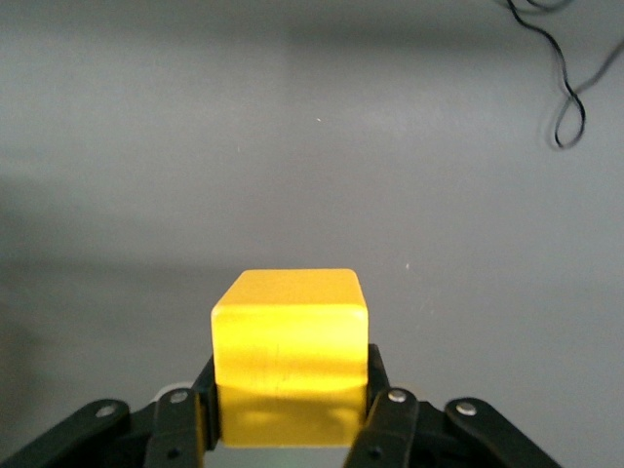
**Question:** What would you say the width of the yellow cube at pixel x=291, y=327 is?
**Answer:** About 5.0 centimetres.

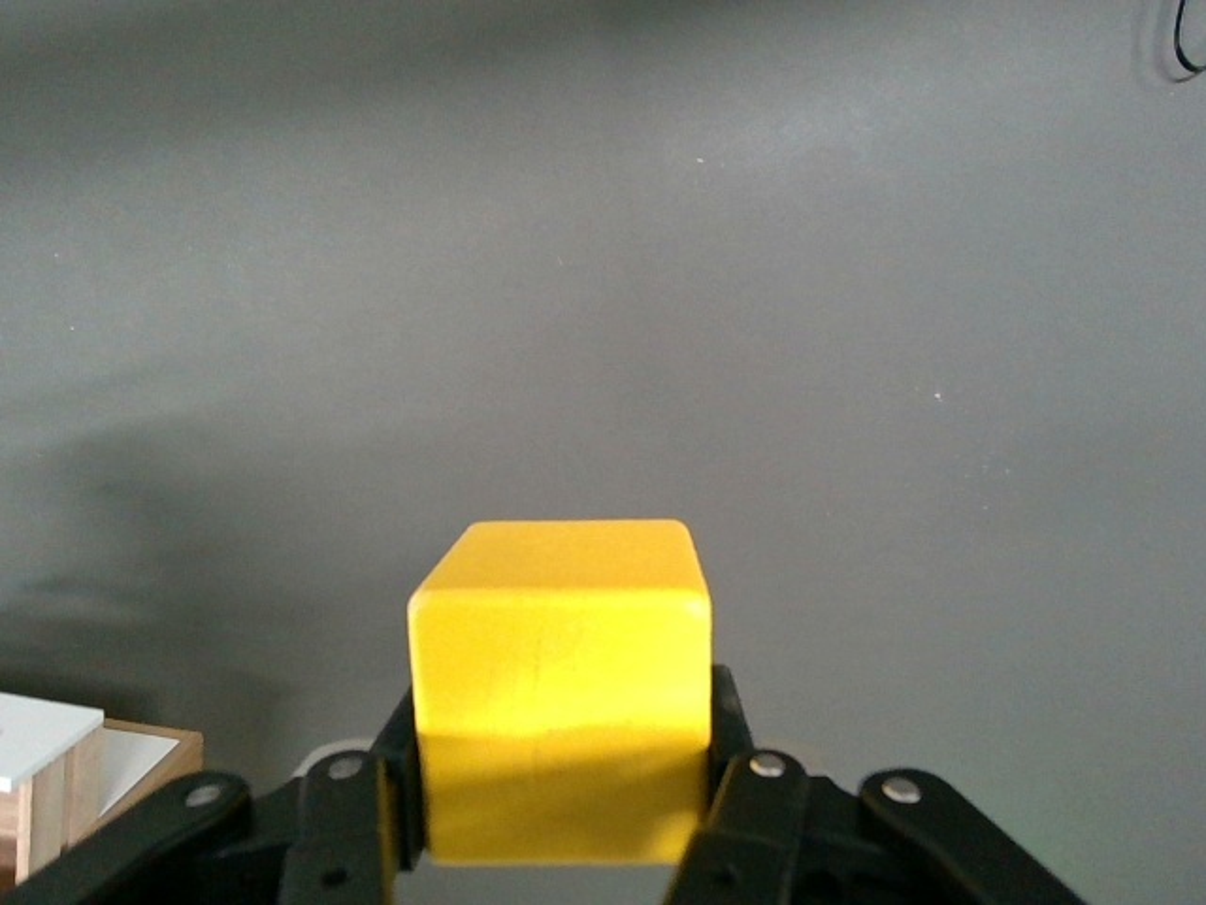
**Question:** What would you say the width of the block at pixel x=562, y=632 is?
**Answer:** About 5.0 centimetres.

